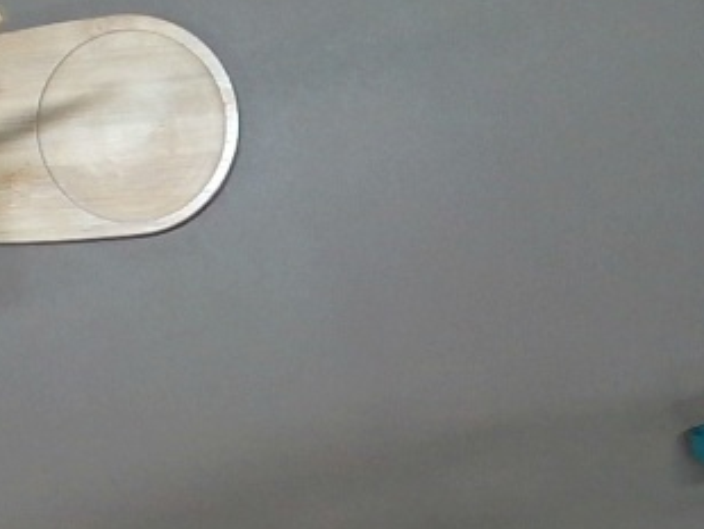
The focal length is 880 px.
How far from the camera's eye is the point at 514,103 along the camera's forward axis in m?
0.584

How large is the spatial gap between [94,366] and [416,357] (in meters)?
0.208

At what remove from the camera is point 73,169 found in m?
0.549

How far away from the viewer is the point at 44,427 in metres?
0.547

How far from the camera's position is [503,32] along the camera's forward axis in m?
0.584

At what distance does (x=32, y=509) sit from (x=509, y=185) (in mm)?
372

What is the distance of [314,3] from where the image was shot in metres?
0.571

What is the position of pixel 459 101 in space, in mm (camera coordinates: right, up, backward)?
(64, 100, -580)

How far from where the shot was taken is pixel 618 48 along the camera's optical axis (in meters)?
0.591

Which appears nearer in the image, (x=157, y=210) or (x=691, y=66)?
(x=157, y=210)

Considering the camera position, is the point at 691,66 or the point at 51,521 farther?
the point at 691,66

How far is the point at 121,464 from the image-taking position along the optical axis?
0.552 m

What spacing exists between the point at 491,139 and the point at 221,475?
0.273 m

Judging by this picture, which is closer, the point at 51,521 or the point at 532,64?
the point at 51,521

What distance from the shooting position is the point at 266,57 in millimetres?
568

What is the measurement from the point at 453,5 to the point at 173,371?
28.7 centimetres

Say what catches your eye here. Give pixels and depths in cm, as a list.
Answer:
- bamboo rack (85,137): 55.0 cm

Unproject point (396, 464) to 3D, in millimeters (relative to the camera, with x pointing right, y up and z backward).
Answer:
(28, -130, -572)
